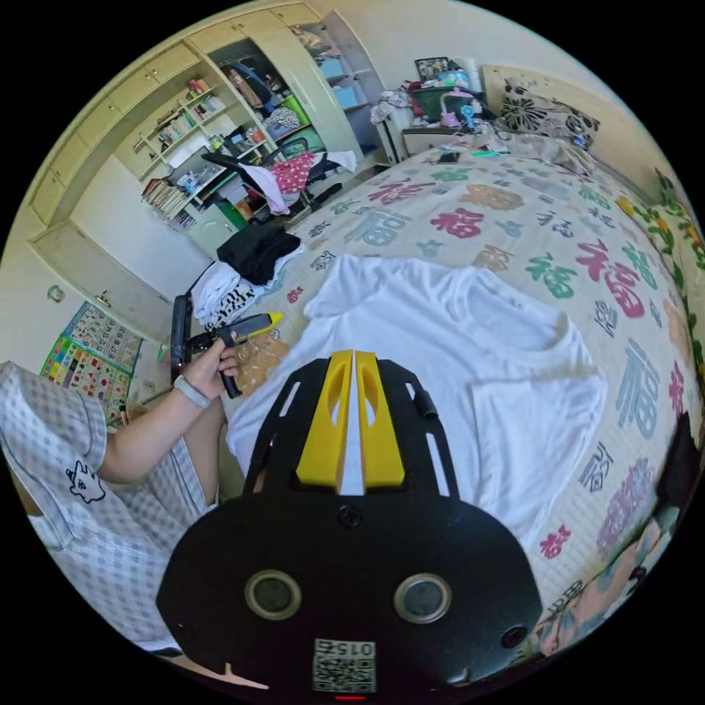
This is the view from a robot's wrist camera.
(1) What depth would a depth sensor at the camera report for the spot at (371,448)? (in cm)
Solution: approx. 6.7 centimeters
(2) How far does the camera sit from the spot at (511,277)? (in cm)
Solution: approx. 29.6 centimeters
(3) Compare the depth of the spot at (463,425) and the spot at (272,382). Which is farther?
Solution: the spot at (272,382)
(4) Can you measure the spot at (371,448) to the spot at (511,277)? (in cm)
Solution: approx. 40.2 centimeters
